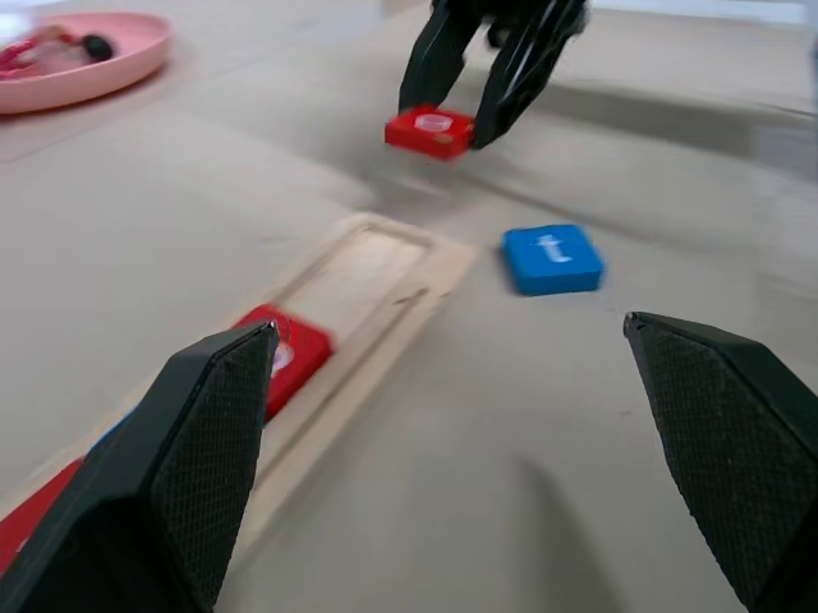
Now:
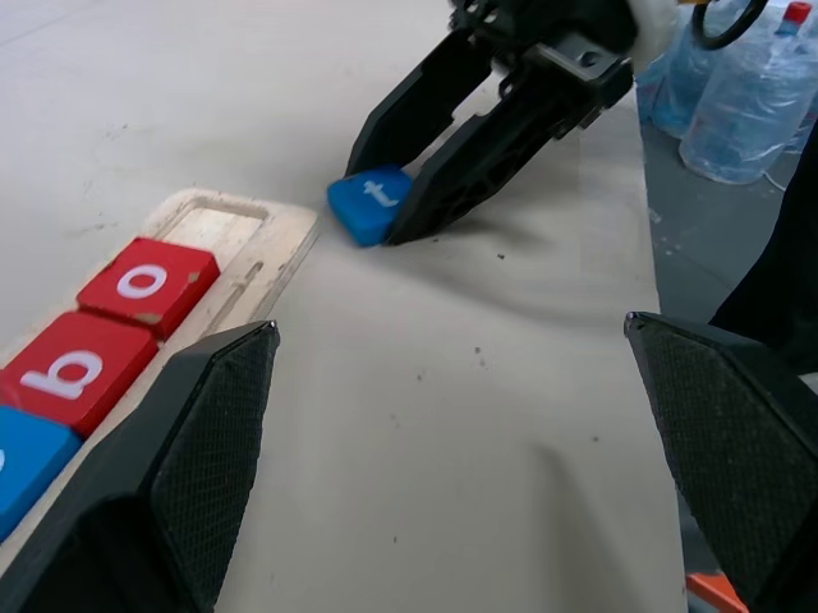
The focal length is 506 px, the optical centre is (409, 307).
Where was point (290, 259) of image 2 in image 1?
[452, 289]
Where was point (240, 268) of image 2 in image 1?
[405, 292]
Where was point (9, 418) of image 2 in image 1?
hidden
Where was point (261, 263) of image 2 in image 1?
[424, 289]
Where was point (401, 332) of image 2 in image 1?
[556, 376]
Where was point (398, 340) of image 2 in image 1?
[552, 383]
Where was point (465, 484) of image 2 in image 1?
[616, 543]
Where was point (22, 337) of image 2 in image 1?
[215, 326]
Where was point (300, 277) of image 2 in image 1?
[459, 308]
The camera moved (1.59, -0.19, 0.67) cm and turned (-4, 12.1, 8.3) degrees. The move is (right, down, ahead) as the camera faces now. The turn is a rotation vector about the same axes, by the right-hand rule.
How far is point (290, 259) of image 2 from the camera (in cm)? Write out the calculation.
In image 1: (452, 289)
Lens distortion: small
Corrected for the turn = (452, 289) rotated by (4, -12.1, -8.3) degrees = (339, 255)
Parallax in x = 339 - 290 = 49 px
Pixels from centre = 339 - 409 = -70 px
Depth = (focal length × move right - pixels from centre × move ahead) / parallax = (506 × 1.59 - (-70) × 0.67) / 49 = (804.54 - (-46.9)) / 49 = 851.44 / 49 = 17.4 cm
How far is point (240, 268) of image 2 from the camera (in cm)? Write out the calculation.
In image 1: (405, 292)
Lens distortion: small
Corrected for the turn = (405, 292) rotated by (4, -12.1, -8.3) degrees = (292, 264)
Parallax in x = 292 - 240 = 52 px
Pixels from centre = 292 - 409 = -117 px
Depth = (focal length × move right - pixels from centre × move ahead) / parallax = (506 × 1.59 - (-117) × 0.67) / 52 = (804.54 - (-78.39)) / 52 = 882.93 / 52 = 17.0 cm
